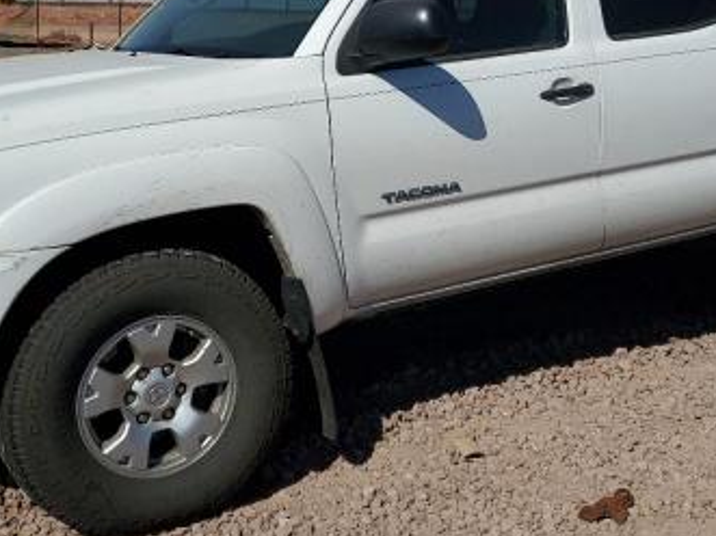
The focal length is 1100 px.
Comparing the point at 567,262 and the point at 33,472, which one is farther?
the point at 567,262

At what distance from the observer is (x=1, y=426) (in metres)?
3.16

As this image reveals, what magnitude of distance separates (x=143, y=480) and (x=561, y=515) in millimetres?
1302

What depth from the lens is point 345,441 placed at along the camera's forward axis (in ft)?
13.2

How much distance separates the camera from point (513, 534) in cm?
340

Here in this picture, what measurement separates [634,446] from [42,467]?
6.76 feet

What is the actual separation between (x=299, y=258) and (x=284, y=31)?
0.83 m

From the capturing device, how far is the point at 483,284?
4032mm

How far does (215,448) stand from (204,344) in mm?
325

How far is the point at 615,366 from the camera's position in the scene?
475 centimetres

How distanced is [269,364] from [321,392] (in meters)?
0.22

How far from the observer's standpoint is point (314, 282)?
11.5ft

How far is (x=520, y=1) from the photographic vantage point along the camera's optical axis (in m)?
4.07

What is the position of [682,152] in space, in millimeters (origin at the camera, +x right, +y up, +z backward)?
(1307, 466, -4362)

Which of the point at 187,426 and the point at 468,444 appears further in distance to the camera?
the point at 468,444

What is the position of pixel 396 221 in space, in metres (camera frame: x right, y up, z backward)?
(0.13, 0.16, -3.69)

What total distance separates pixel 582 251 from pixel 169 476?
1822 millimetres

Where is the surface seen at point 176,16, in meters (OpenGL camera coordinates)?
(-0.73, 1.02, -4.41)

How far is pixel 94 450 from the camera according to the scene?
3.24 meters

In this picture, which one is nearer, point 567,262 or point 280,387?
point 280,387

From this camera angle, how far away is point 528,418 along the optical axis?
422cm
